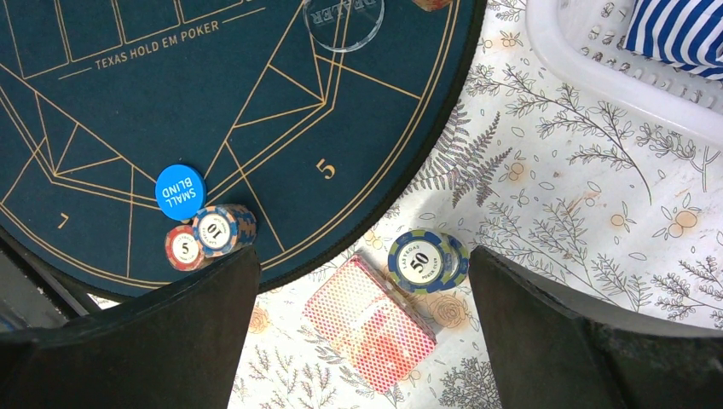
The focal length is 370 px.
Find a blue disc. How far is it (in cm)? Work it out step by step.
Location: (179, 185)
Edge pixels: (180, 164), (180, 220)
Size in pixels = 220 − 164 = 56 px
Actual size ≈ 4.9 cm
Distance = focal length × actual size ÷ size in pixels = 370 × 4.9 ÷ 56 = 32.4 cm
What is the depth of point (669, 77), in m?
0.24
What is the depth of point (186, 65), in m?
0.32
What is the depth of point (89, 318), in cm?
7.9
